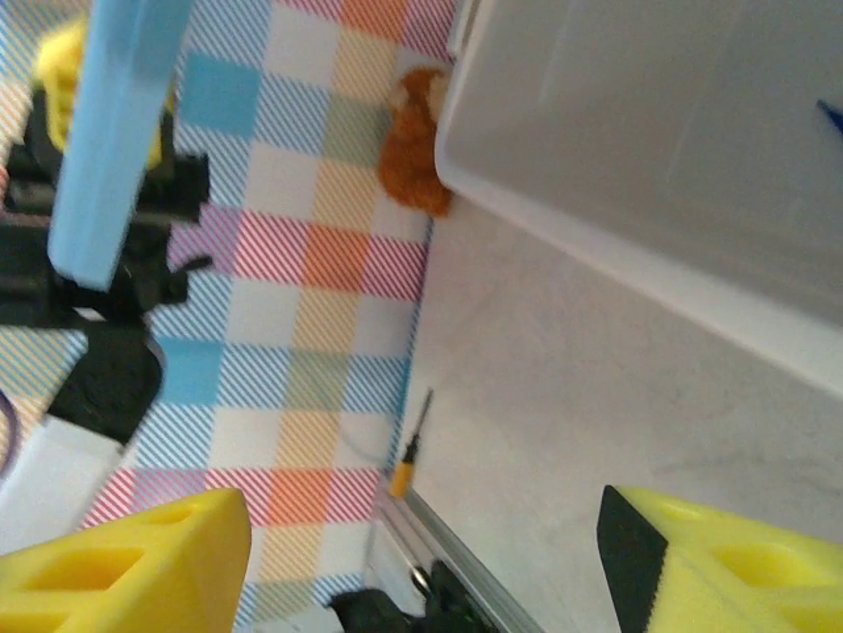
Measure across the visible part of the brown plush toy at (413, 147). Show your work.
Real size ≈ 16.9 cm
Edges: (412, 70), (415, 207)
Apparent size = √((415 - 412)² + (207 - 70)²) = 137 px
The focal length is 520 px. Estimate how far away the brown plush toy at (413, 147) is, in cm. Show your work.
Depth = focal length · real size / apparent size = 520 · 16.9 / 137 = 64.1 cm
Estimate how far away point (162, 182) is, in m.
0.290
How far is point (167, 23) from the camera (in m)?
0.122
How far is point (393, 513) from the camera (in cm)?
72.6
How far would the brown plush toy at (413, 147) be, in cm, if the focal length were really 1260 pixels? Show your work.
Depth = focal length · real size / apparent size = 1260 · 16.9 / 137 = 155.4 cm
